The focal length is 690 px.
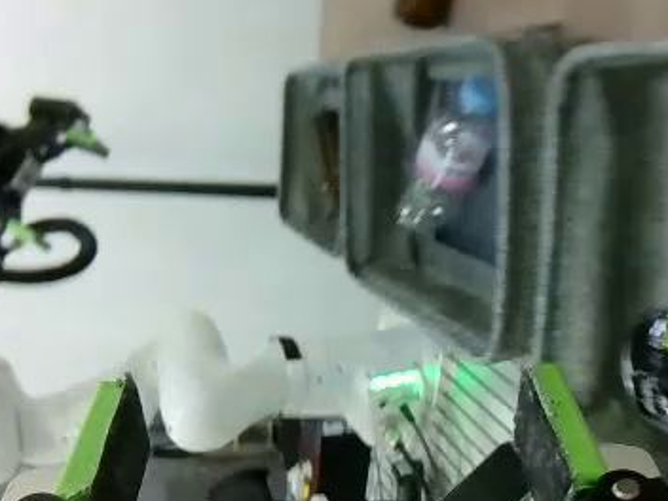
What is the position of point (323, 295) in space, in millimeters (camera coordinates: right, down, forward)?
(-24, 106, 1632)

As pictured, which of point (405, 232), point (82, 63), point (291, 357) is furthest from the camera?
point (82, 63)

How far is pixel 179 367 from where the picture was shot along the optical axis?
0.904 meters

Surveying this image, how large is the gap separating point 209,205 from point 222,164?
9.1cm

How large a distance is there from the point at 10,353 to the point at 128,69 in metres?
0.762

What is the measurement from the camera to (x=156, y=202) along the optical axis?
1376mm

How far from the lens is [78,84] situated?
1.312 metres

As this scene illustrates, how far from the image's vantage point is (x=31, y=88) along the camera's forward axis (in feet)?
4.213

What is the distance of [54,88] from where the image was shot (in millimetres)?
1298

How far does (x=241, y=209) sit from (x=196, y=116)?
21.6 centimetres

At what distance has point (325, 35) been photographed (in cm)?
105.6

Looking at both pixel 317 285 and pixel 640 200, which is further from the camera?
pixel 317 285

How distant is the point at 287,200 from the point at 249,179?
48.6cm

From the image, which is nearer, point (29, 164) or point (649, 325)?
point (649, 325)

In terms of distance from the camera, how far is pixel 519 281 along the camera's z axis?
1.370 ft

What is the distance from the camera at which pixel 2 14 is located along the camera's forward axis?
1.245 meters

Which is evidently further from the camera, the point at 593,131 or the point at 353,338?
the point at 353,338

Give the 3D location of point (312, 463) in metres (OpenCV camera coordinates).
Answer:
(-0.073, 0.757, 2.370)

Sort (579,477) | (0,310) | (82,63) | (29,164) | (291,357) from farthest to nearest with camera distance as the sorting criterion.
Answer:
(0,310) > (82,63) > (291,357) > (29,164) > (579,477)

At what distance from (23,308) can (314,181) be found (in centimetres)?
92.8

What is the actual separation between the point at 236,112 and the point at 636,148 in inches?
44.23

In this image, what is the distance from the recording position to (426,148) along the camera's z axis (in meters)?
0.581

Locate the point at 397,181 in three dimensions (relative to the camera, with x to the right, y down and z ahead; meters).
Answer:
(0.063, -0.067, 0.673)
